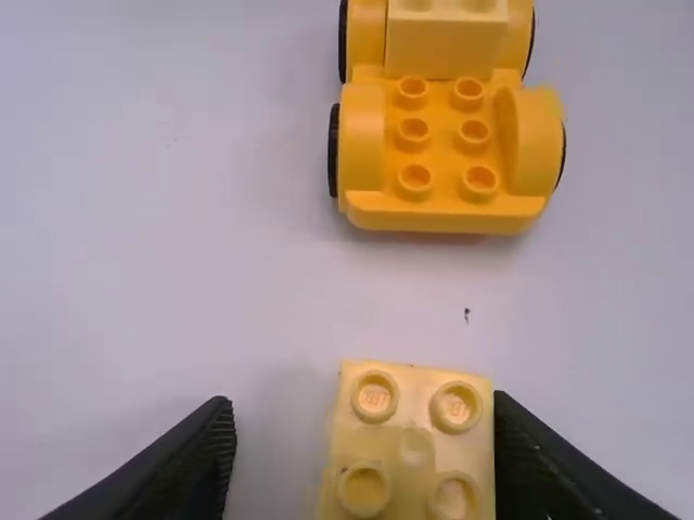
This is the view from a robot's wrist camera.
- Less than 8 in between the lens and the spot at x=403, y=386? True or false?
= True.
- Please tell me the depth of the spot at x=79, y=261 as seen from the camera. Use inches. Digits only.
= 4.7
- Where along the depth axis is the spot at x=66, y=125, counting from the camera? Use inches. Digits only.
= 5.7
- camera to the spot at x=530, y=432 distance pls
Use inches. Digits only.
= 2.8
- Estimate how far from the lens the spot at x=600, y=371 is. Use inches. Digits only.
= 4.2
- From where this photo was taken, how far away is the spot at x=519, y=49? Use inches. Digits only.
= 5.0
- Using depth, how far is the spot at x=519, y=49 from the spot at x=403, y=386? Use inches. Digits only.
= 4.2
